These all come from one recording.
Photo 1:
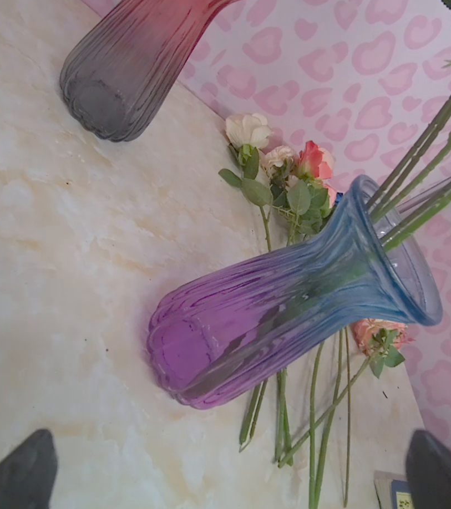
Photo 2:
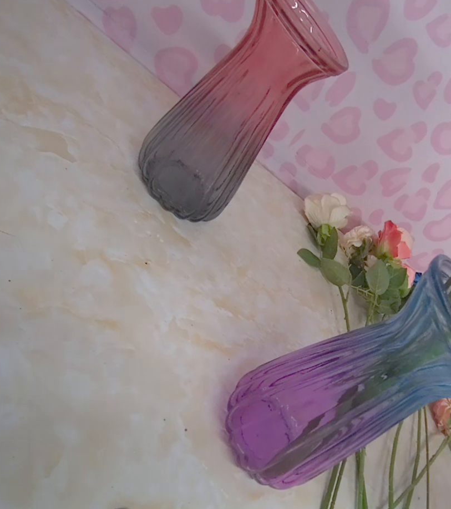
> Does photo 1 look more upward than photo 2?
no
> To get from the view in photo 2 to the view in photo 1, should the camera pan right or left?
right
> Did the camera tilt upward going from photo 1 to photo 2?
yes
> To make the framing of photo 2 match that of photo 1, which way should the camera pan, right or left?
right
